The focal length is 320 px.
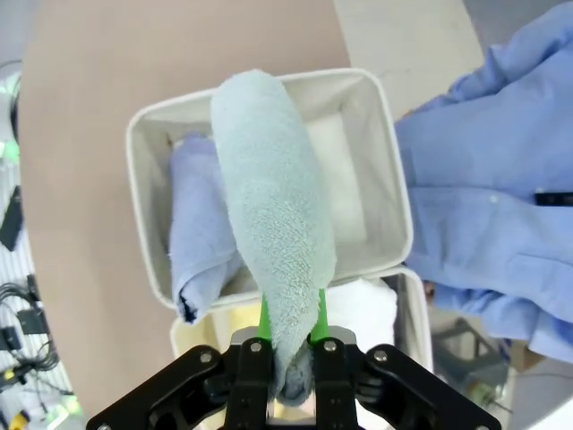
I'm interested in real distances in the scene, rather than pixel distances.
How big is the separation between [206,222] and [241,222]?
0.191 metres

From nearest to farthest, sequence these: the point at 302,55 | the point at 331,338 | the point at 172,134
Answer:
the point at 331,338 → the point at 172,134 → the point at 302,55

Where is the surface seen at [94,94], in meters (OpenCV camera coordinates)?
(-0.315, -0.210, 0.439)

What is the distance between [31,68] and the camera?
0.427 meters

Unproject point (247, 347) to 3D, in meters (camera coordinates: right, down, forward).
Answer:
(-0.013, 0.043, 0.105)

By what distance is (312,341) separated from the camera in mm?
113

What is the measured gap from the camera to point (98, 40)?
17.04 inches

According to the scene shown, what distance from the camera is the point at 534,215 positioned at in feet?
1.020

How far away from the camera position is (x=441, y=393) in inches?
3.10

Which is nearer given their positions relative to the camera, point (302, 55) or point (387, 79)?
point (302, 55)

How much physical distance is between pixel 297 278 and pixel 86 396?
59.2cm

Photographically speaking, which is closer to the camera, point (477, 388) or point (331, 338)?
point (331, 338)

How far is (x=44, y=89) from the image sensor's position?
0.431m

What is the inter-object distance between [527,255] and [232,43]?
1.710ft

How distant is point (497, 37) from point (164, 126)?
1935 mm

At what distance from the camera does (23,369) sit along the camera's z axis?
564 millimetres

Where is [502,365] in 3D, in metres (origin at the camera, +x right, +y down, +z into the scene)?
(0.873, 0.579, 1.018)

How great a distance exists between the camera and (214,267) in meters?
0.305

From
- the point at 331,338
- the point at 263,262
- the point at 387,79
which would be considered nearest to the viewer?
the point at 331,338

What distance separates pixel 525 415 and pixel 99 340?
215.8cm

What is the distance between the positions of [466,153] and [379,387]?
0.441 metres

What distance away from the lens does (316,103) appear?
1.249 feet
